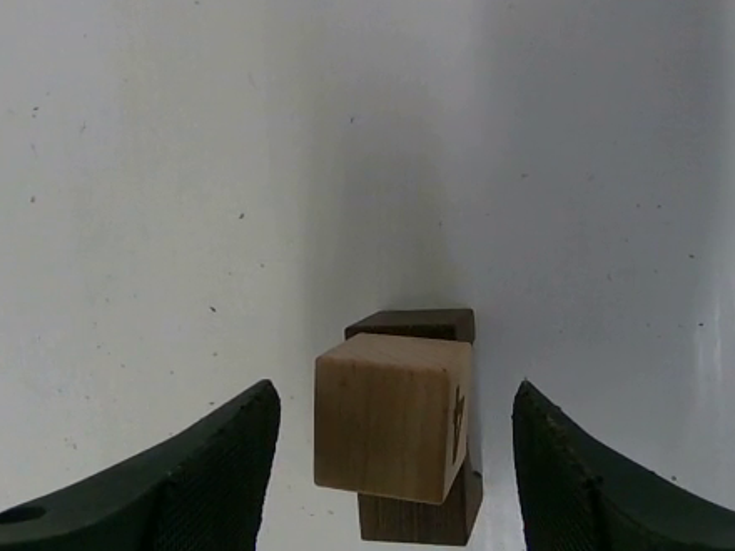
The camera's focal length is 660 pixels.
Distance of the surface at (221, 47) from the lens (m)? A rough figure will do.

around 0.21 m

which one closer to camera, the light tan cube near (388, 418) or the white table near (86, 166)?

the light tan cube

Quick check: how far is the dark brown block near (418, 518) from the white table near (86, 166) (m)? A rough figure will do.

around 0.16 m

does the camera sit more than 0.4 m from the dark brown block near (418, 518)

no

Who is nearer to the camera, the surface at (428, 152) or the surface at (57, 520)?

the surface at (57, 520)

Depth estimate for the surface at (655, 229), please. Use m. A rough figure will do.

around 0.17 m

